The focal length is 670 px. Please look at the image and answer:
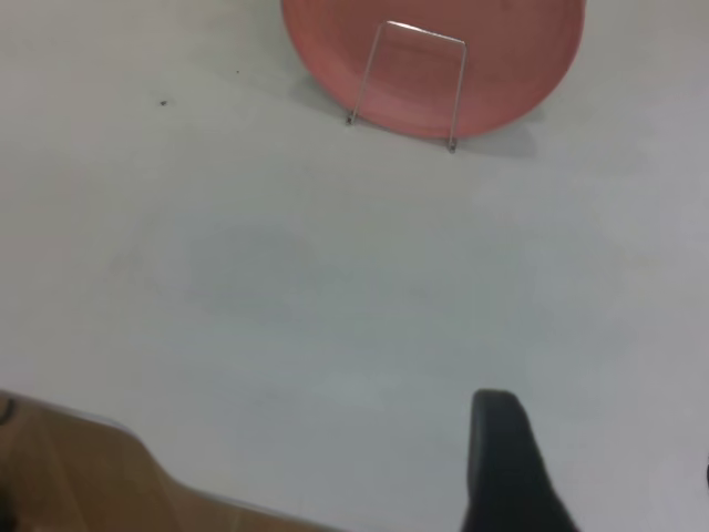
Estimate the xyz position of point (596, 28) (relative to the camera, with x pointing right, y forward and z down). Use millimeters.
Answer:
(222, 609, -218)

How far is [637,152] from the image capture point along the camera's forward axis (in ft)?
1.793

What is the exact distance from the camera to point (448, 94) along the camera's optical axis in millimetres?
535

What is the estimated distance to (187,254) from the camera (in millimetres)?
472

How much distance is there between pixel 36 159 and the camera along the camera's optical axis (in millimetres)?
499

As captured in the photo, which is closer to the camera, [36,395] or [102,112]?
[36,395]

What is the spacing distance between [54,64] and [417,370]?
375 mm

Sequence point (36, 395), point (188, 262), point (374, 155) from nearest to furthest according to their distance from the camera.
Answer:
point (36, 395) < point (188, 262) < point (374, 155)

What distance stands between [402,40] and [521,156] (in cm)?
13.1

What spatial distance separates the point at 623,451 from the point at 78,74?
48.5 cm

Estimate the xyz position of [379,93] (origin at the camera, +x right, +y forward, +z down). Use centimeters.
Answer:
(2.4, 53.8, -14.2)

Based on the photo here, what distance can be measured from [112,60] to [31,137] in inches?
3.69

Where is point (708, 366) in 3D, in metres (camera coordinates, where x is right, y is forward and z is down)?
(0.245, 0.464, 0.065)

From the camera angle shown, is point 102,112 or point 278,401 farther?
point 102,112

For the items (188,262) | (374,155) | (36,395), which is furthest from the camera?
(374,155)

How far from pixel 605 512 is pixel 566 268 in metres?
0.168

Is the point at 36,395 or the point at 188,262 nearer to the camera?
the point at 36,395

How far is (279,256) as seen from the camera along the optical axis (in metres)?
0.477

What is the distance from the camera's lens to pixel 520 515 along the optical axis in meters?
0.085

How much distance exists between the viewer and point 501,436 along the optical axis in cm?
10.5

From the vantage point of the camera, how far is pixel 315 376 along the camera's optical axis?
1.438 feet

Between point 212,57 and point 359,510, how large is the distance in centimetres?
37.4

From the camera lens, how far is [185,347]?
0.441m
